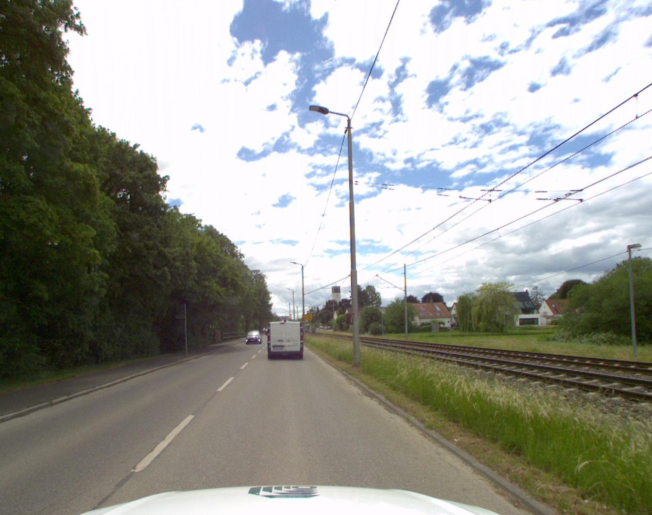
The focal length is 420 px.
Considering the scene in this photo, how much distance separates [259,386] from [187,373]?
541cm

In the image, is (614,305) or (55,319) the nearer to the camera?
(55,319)

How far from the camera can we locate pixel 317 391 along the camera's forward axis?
10021 millimetres

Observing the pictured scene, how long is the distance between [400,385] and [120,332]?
16.5 metres

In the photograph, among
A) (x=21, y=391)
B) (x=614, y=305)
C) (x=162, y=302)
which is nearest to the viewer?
(x=21, y=391)

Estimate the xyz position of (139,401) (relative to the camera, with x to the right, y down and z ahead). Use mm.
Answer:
(-4242, 3174, 8685)

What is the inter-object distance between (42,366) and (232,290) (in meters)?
18.5

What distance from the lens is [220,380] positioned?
12271 mm

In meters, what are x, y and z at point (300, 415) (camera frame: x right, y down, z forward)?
(-0.48, 2.77, 7.13)

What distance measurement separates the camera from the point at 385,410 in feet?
25.9

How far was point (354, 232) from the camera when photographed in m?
14.9

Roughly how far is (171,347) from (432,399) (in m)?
29.3

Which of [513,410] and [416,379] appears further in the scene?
[416,379]

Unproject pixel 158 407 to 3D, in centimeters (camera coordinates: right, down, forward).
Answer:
(-347, 301, 793)

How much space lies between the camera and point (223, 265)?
3372 cm

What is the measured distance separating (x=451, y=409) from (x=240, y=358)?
650 inches

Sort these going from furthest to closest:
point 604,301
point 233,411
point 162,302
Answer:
point 604,301 → point 162,302 → point 233,411

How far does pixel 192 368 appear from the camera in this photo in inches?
676

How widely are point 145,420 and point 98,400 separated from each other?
3.35 meters

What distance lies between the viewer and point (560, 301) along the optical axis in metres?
48.3

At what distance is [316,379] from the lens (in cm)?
1268

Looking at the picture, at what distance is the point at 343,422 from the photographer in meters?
6.67

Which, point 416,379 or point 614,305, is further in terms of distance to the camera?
point 614,305
